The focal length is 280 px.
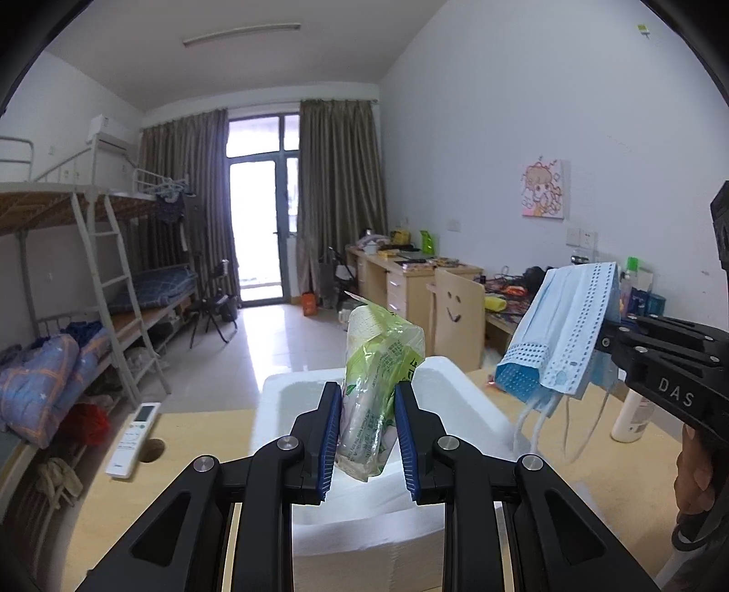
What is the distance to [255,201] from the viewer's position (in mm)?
3212

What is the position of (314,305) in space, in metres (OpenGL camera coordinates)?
(-0.599, 0.135, -3.175)

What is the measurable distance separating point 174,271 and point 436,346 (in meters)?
3.090

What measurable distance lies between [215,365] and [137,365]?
26.78 inches

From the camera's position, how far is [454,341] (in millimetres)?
1080

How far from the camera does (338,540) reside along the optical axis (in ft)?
0.323

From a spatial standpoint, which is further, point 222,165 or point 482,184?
point 222,165

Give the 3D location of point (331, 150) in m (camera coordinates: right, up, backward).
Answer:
(-0.438, 2.098, -3.081)

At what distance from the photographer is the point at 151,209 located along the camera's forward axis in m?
2.158

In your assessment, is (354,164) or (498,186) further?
(354,164)

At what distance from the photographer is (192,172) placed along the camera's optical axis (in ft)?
8.756

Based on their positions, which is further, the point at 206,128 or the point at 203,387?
the point at 206,128

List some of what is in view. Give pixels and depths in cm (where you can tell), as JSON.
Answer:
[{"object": "round wooden table", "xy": [201, 437], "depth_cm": 35.7}, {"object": "masks", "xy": [565, 328], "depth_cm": 10.3}, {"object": "remote control", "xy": [135, 440]}, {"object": "open white foam box", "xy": [460, 401], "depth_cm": 21.1}]

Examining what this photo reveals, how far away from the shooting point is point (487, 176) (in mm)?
1506

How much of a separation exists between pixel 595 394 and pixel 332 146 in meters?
3.628

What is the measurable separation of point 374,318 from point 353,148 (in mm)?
3703

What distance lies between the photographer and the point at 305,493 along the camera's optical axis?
0.210 feet

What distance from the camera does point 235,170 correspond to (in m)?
3.002
